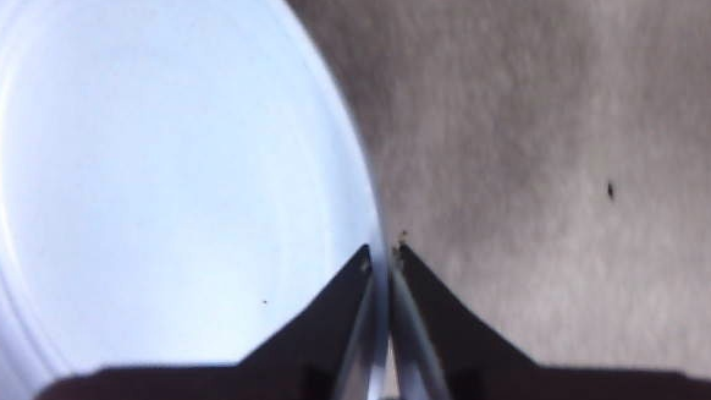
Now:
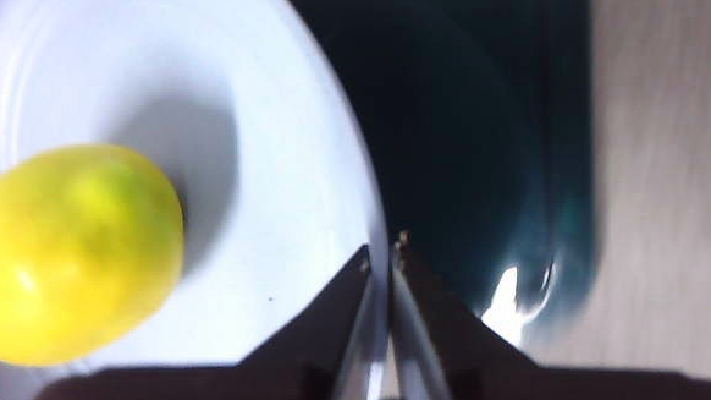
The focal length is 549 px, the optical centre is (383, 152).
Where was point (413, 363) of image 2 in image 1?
on the gripper
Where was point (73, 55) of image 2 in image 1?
out of view
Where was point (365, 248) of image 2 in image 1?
on the gripper
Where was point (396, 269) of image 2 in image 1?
on the gripper
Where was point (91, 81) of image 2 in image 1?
out of view
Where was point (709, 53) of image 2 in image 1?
out of view
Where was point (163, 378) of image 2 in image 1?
on the gripper
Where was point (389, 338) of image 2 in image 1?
on the gripper
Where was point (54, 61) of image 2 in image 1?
out of view
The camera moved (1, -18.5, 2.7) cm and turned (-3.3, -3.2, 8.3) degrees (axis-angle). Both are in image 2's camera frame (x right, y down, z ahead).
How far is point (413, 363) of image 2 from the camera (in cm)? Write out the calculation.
Match in image 1: it moves with the camera, so can't triangulate
Depth ≈ 9.8 cm
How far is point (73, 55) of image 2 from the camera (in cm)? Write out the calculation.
Match in image 1: out of view, so can't triangulate
Depth ≈ 18.0 cm
